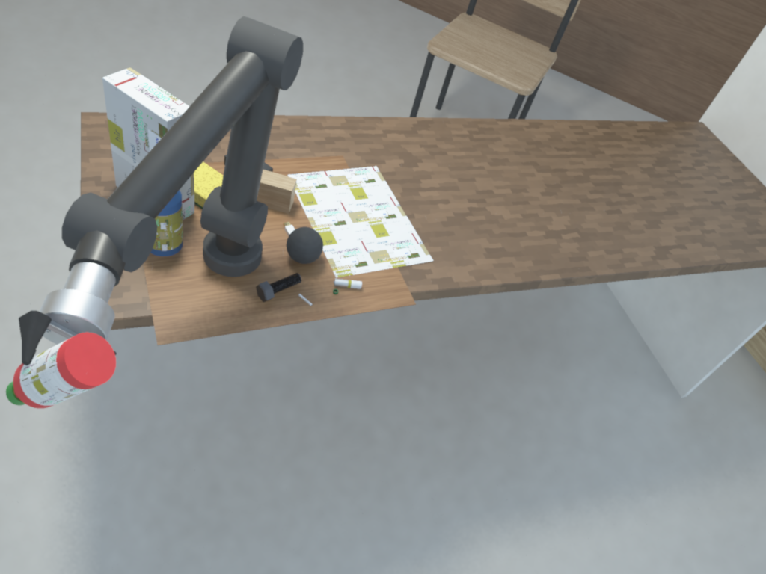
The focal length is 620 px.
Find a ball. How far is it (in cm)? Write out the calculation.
Location: (304, 245)
Edges: (286, 245), (322, 245)
Apparent size = 322 - 286 = 36 px
True size: about 6.6 cm
Depth = focal length * true size / apparent size = 620 * 6.6 / 36 = 113.7 cm
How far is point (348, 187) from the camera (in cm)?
133.3
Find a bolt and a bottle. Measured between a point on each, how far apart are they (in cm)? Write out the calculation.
Bolt: pixel (276, 286), depth: about 108.0 cm
Bottle: pixel (63, 371), depth: about 63.1 cm
Offset across the image: about 16.4 cm
Depth offset = 108.0 - 63.1 = 44.9 cm
Total distance = sqrt(offset across the image^2 + depth offset^2) = sqrt(16.4^2 + 44.9^2) = 47.8 cm
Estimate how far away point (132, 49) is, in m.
2.702
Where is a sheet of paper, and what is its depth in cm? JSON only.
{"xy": [359, 220], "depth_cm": 127.1}
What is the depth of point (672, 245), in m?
1.454
